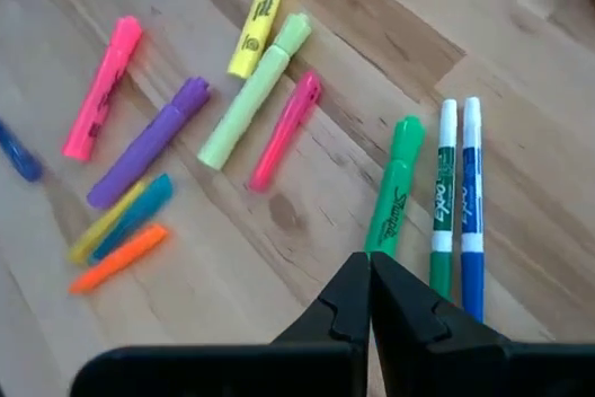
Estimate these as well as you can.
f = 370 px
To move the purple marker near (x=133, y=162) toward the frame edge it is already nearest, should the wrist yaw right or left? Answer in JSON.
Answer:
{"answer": "right"}
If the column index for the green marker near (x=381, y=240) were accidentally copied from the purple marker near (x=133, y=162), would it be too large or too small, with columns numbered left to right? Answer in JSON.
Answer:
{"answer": "too small"}
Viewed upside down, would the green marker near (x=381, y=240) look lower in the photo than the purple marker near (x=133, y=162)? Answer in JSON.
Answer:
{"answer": "no"}
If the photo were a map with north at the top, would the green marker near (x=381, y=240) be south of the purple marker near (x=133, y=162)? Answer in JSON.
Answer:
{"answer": "yes"}
